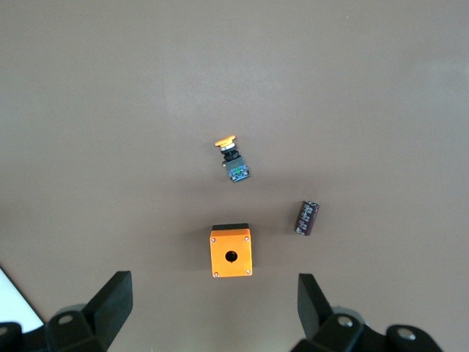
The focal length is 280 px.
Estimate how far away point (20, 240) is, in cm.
55.9
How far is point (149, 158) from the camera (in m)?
0.53
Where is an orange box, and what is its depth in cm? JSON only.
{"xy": [230, 240], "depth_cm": 50.0}
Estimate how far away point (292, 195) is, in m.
0.55
